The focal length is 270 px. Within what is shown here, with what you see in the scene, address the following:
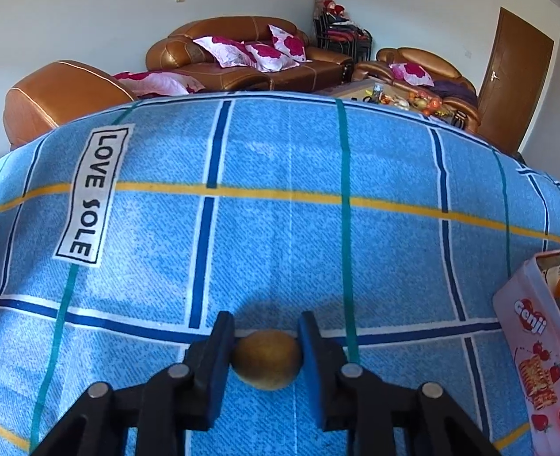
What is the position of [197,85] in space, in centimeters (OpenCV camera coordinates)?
(-41.9, -76.0, 123.7)

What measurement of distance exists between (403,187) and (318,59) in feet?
10.059

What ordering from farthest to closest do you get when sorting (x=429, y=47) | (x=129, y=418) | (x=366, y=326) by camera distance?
(x=429, y=47) > (x=366, y=326) > (x=129, y=418)

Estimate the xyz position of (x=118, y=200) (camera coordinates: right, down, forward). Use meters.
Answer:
(-0.094, -0.018, 0.138)

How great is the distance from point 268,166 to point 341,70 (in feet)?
10.133

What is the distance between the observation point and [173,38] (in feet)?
5.435

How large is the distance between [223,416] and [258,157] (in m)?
0.138

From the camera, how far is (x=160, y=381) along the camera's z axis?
0.066 meters

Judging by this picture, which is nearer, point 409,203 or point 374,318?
point 374,318

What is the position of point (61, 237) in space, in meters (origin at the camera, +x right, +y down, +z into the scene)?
(-0.134, 0.003, 0.127)

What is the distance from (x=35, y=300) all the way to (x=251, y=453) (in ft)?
0.472

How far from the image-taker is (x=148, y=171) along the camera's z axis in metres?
0.146

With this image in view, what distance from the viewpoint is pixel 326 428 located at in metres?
0.061

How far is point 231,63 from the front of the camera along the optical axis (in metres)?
1.652

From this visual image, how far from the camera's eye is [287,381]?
9.6 centimetres

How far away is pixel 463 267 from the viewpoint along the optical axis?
0.517 feet

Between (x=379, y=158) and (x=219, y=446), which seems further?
(x=379, y=158)

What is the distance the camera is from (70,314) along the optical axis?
107mm

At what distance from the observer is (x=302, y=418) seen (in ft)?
0.313

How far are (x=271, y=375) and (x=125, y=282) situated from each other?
0.089m

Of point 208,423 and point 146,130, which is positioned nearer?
point 208,423

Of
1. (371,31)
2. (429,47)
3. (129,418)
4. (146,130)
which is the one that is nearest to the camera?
(129,418)

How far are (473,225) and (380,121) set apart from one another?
0.337 feet
